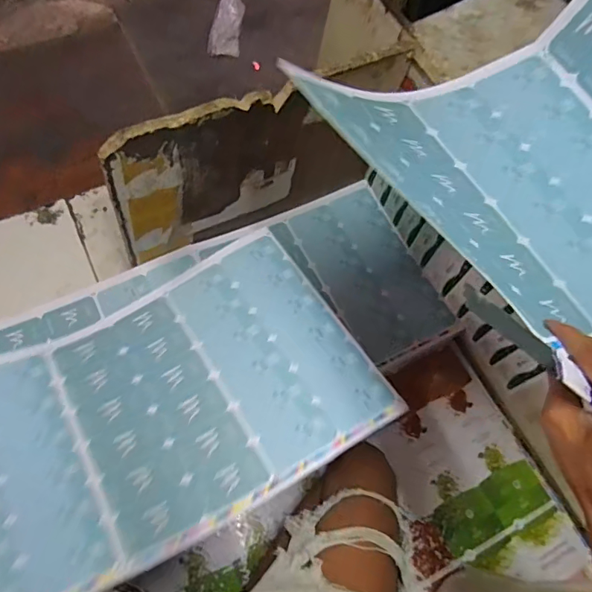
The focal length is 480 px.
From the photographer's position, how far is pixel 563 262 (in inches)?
20.44

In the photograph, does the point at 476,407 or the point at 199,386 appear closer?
the point at 199,386

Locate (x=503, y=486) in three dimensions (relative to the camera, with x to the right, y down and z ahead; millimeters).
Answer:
(354, 332, 848)

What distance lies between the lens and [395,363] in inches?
35.15

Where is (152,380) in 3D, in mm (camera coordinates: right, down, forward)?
(-208, 123, 661)

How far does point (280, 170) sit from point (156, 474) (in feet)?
1.767

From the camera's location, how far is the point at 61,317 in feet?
2.626

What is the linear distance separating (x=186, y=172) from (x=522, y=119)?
0.451 meters

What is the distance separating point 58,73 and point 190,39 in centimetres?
38.1

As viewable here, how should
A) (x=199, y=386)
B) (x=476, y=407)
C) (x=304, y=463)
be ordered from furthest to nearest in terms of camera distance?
(x=476, y=407) → (x=199, y=386) → (x=304, y=463)

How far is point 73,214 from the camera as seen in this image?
41.33 inches

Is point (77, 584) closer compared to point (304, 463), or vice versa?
point (77, 584)

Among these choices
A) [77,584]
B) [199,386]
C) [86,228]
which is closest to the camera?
[77,584]

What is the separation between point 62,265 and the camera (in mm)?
1021

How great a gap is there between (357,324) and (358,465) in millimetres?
261

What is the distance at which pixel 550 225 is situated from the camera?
543 millimetres

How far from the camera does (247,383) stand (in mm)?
651

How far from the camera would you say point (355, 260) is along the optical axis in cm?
94.3

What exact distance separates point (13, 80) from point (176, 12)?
1.629 ft

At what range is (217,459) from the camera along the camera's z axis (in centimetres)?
59.4

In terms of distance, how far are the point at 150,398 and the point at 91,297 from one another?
28.2 cm

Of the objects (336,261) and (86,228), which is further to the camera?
(86,228)

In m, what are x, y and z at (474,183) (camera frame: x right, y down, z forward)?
(0.191, -0.120, 0.547)
